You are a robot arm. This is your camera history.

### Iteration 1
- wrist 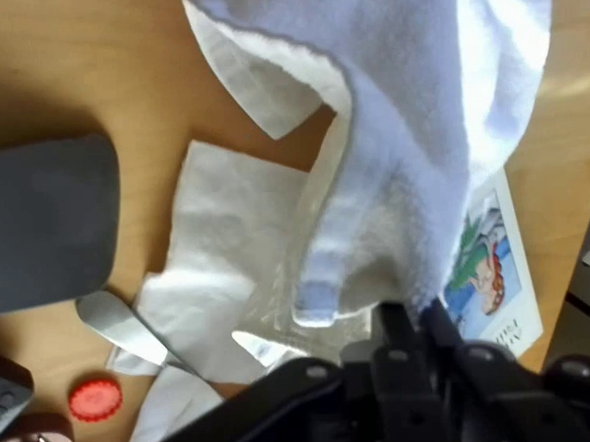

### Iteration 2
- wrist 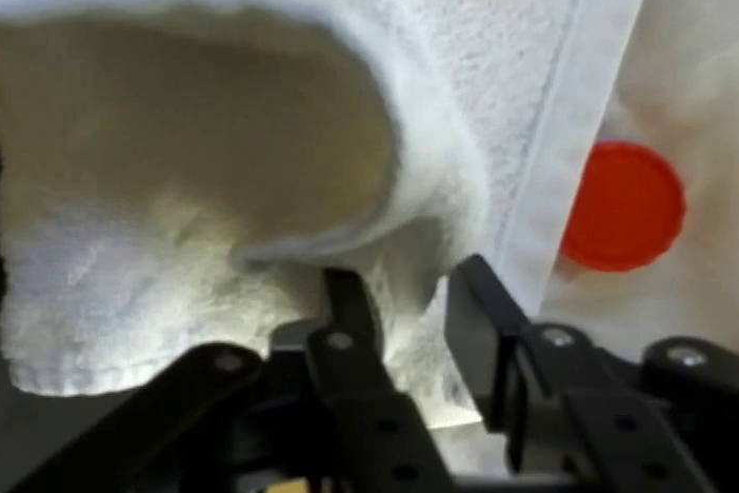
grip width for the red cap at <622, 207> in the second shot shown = 26 mm.
